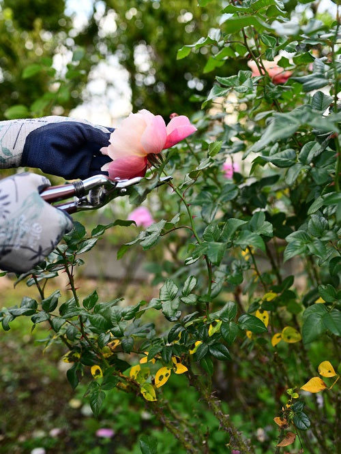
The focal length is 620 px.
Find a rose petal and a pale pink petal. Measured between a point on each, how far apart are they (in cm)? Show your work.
Rose petal: at (154, 135), depth ≈ 58.3 cm
Pale pink petal: at (127, 138), depth ≈ 58.6 cm
Offset in the image plane ≈ 2.5 cm
Depth offset = 58.6 − 58.3 = 0.3 cm
Distance = √(offset in the image plane² + depth offset²) = √(2.5² + 0.3²) = 2.5 cm
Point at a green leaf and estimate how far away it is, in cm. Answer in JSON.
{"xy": [251, 324], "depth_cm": 63.7}
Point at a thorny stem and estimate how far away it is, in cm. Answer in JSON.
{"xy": [78, 304], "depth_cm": 69.1}
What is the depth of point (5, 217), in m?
0.509
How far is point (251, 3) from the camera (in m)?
0.639
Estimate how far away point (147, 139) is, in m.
0.582
